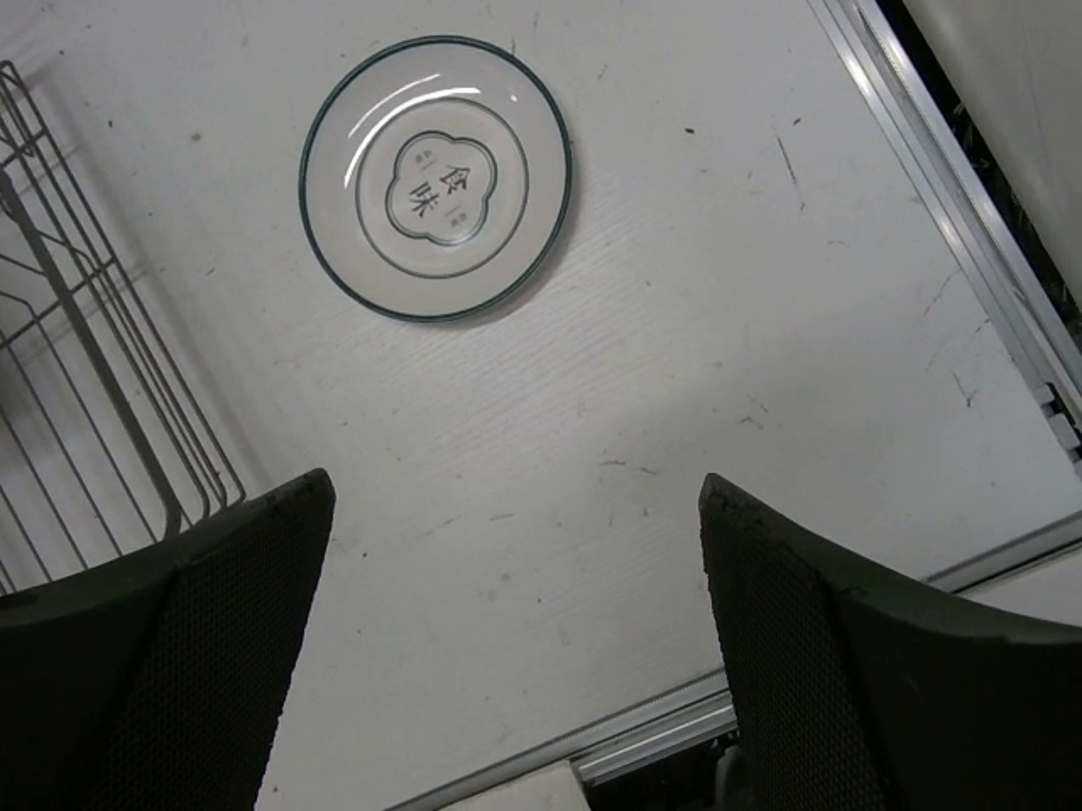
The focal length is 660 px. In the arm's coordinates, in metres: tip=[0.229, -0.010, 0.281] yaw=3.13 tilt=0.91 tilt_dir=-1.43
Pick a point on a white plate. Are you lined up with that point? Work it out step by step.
White plate: pixel (437, 156)
Spot straight below the gripper: (618, 444)
Error right in the image ~ -0.117 m
Error up in the image ~ 0.187 m
Image right, in the arm's axes = (cos(yaw), sin(yaw)) = (cos(3.13), sin(3.13)) = (-1.000, 0.012)
Image up, in the arm's axes = (-sin(yaw), cos(yaw)) = (-0.012, -1.000)
Move = error right * image right + error up * image up = -0.117 * (-1.000, 0.012) + 0.187 * (-0.012, -1.000) = (0.115, -0.188) m
New position = tip + move = (0.229, -0.010) + (0.115, -0.188) = (0.344, -0.198) m
Distance to move = sqrt(0.115**2 + (-0.188)**2) = 0.220 m
Lined up (within 0.02 m)? 0.220 >= 0.02, so no
